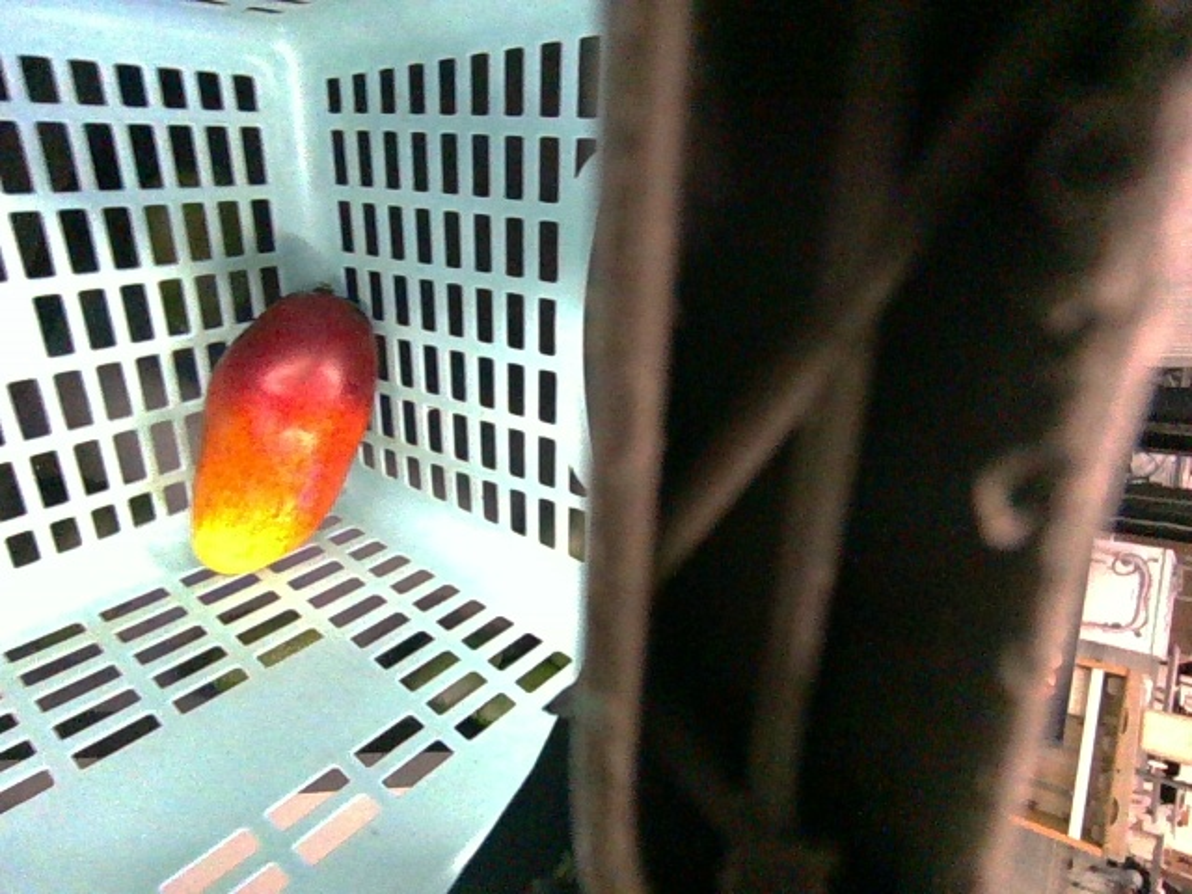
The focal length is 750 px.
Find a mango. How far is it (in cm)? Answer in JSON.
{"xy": [285, 429], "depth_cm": 27.4}
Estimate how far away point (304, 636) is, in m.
0.273
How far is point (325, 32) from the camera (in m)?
0.263
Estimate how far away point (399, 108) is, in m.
0.264
